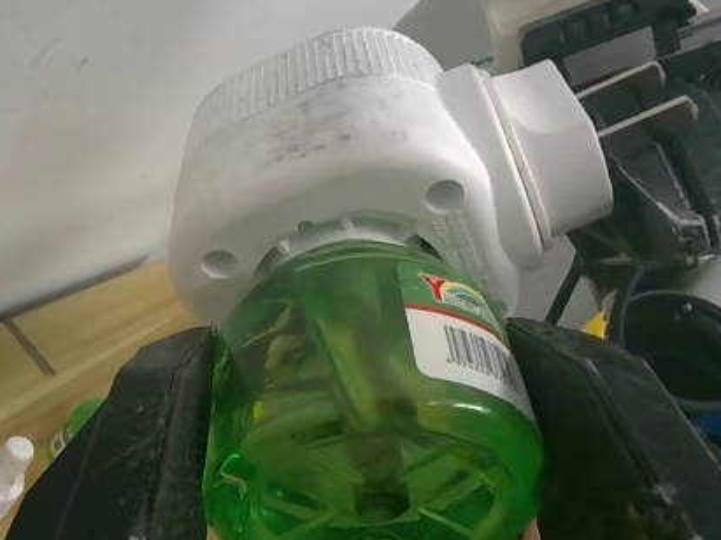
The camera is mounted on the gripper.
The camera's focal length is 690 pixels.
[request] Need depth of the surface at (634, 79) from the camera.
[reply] 14 cm
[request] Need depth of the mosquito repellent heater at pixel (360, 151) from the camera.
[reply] 10 cm
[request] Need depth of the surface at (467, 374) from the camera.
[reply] 8 cm
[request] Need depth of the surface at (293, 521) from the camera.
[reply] 8 cm
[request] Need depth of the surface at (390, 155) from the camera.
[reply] 10 cm
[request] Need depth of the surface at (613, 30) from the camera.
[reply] 16 cm
